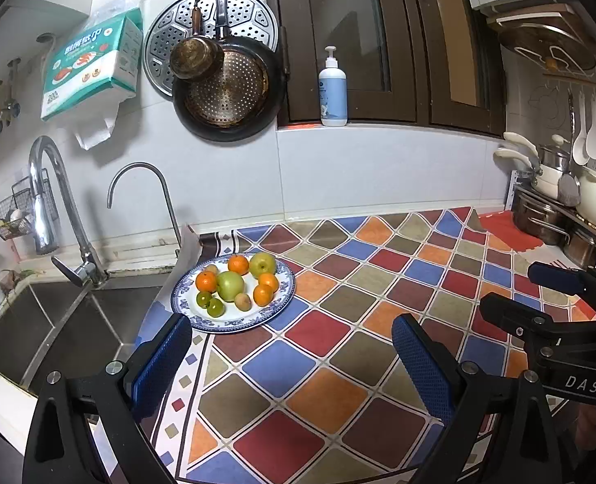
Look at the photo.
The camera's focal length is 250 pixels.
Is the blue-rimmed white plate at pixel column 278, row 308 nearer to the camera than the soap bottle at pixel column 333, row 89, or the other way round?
The blue-rimmed white plate
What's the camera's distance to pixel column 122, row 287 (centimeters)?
47.4 centimeters
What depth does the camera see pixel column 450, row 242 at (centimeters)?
51.8 centimeters
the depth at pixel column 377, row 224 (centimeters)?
56.2 centimeters
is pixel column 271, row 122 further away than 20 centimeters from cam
Yes
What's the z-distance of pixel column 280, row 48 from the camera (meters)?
0.439 meters
